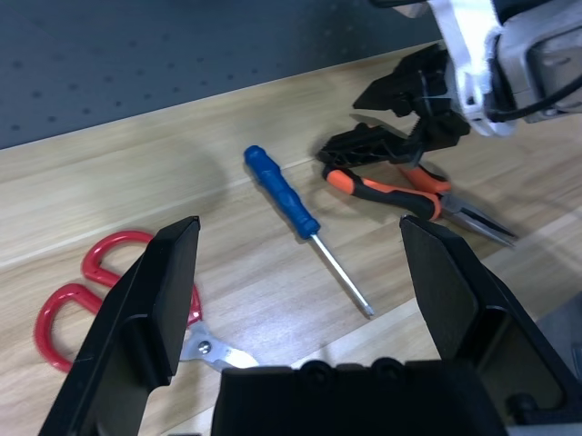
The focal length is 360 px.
spatial distance the orange-and-black-handled pliers at pixel (x=415, y=193) to the surface at (x=24, y=296) (inches): 11
spatial distance the surface at (x=207, y=419) to the surface at (x=555, y=406) (inches): 7
distance between the surface at (x=245, y=24) and the surface at (x=356, y=215) (inches): 7
the orange-and-black-handled pliers at pixel (x=415, y=193) distance to camera (inches): 11
the surface at (x=207, y=419) camera distance (inches): 8
camera range to the surface at (x=153, y=321) (inches): 3
the surface at (x=137, y=193) ↔ the surface at (x=153, y=321) distance (inches): 8
